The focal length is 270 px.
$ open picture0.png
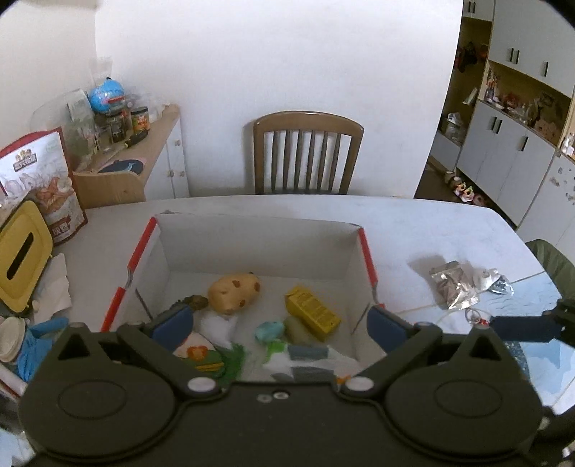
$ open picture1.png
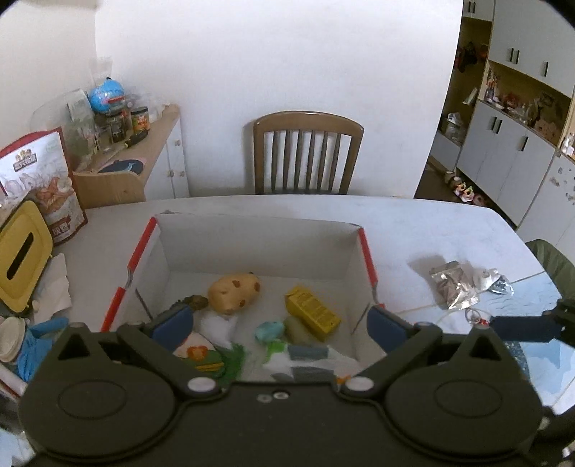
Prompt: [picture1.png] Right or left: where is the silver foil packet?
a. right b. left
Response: a

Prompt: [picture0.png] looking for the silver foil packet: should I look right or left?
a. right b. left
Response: a

